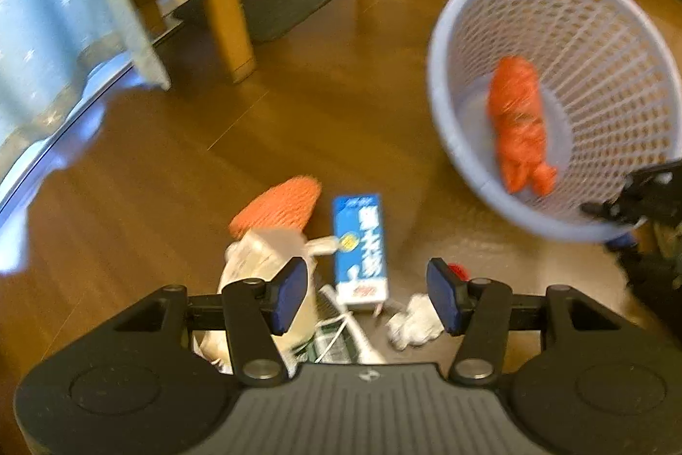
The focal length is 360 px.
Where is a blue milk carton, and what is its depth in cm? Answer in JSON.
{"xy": [360, 260], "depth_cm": 35.7}
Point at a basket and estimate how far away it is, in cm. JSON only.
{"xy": [613, 97], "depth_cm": 30.7}
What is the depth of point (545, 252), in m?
0.39
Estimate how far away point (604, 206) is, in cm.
23.6
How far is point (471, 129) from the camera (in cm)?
42.1
